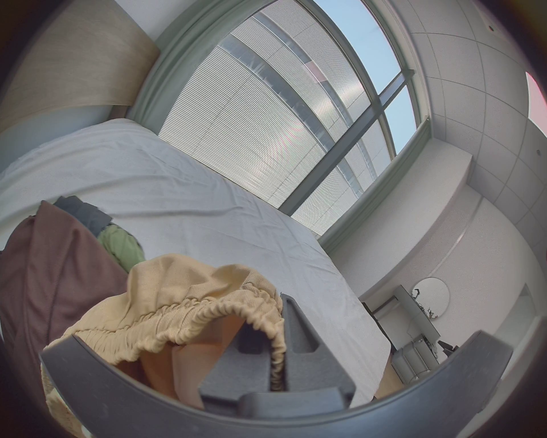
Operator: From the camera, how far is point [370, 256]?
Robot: 1735mm
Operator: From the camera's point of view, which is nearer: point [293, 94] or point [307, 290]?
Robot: Point [307, 290]
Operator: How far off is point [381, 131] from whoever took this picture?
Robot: 1411mm
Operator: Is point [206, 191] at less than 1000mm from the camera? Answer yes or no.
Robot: Yes
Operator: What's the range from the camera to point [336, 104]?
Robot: 1146mm
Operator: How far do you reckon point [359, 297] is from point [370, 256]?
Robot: 565mm
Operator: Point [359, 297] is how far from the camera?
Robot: 1650mm
